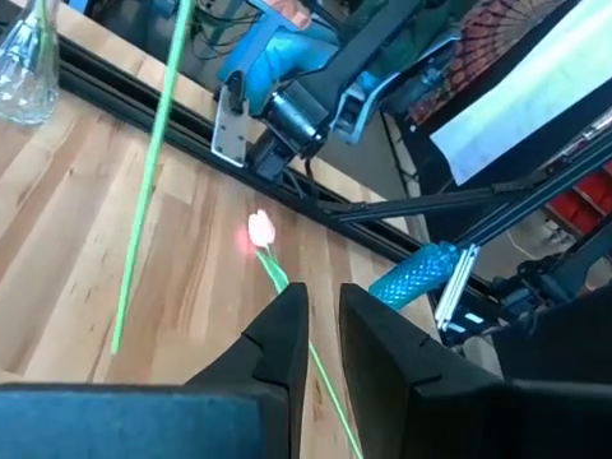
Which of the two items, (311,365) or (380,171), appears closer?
(311,365)

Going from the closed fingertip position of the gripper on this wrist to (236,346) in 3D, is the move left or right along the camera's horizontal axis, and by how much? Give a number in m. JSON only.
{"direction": "left", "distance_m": 0.017}

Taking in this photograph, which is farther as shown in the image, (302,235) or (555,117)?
(555,117)

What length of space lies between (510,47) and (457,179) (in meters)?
1.146

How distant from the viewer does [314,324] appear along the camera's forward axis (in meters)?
0.511

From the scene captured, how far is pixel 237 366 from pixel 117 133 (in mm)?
503

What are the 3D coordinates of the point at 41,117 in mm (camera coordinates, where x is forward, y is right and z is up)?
(424, -280, 118)

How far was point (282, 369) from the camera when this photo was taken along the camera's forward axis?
6.1cm

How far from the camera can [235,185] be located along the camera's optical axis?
0.579 m

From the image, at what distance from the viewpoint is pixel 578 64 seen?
2383 millimetres

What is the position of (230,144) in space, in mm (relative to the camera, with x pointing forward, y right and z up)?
(588, -109, 121)

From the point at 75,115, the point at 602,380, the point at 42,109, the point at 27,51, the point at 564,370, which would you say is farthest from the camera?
the point at 564,370

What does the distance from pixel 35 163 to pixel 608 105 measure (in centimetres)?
257.6

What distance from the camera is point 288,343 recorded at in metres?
0.070

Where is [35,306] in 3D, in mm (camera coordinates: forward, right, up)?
(318, -216, -61)

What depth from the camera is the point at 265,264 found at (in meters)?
0.515

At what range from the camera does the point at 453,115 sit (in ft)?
10.201

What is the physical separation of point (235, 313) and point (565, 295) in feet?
2.245

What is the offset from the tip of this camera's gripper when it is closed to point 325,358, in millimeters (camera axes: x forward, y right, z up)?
(379, 17, -133)

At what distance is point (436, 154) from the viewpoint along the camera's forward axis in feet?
10.479

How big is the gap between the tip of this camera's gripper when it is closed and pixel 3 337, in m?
0.298

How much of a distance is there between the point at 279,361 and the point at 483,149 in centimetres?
291.4

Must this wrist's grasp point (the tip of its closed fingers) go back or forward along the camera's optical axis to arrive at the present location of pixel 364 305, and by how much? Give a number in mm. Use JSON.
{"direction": "back", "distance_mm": 20}

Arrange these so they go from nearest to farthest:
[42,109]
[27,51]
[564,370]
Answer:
[27,51], [42,109], [564,370]

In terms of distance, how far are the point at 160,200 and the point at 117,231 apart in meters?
0.074

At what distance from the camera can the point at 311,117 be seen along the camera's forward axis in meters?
0.517

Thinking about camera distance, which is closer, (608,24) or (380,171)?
(608,24)
